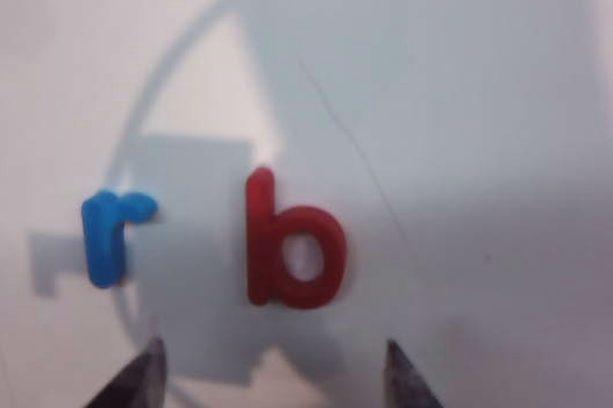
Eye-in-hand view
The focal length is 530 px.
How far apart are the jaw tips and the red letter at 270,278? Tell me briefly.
The red letter at 270,278 is 3.0 cm away.

